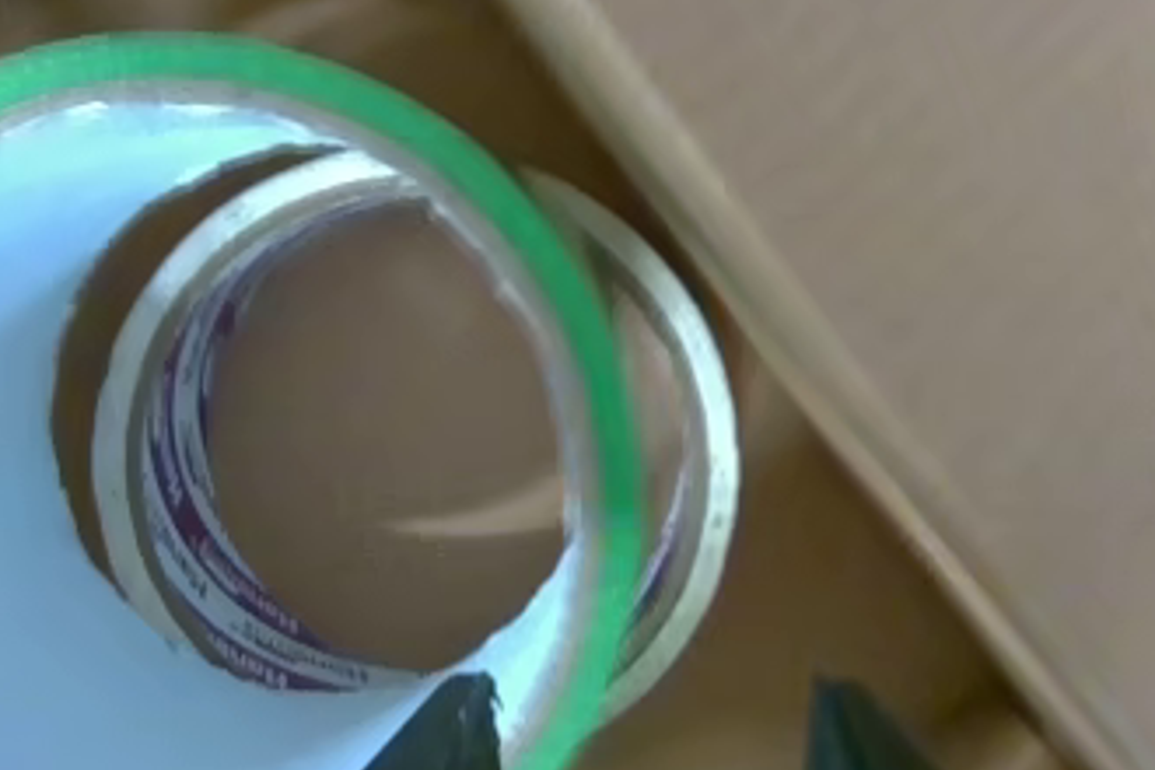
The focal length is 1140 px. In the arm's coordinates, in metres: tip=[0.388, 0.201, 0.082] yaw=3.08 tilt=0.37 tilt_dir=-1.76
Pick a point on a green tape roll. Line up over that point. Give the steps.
Green tape roll: at (253, 71)
Spot straight below the gripper: (632, 499)
Error right in the image ≈ -0.038 m
Error up in the image ≈ 0.057 m
Image right, in the arm's axes = (cos(yaw), sin(yaw)) = (cos(3.08), sin(3.08)) = (-0.998, 0.062)
Image up, in the arm's axes = (-sin(yaw), cos(yaw)) = (-0.062, -0.998)
Move = error right × image right + error up × image up = -0.038 × (-0.998, 0.062) + 0.057 × (-0.062, -0.998) = (0.034, -0.059) m
New position = tip + move = (0.388, 0.201) + (0.034, -0.059) = (0.422, 0.142) m
Distance to move = √(0.034² + (-0.059)²) = 0.068 m
Lined up already (within 0.02 m)? 0.068 ≥ 0.02, so no
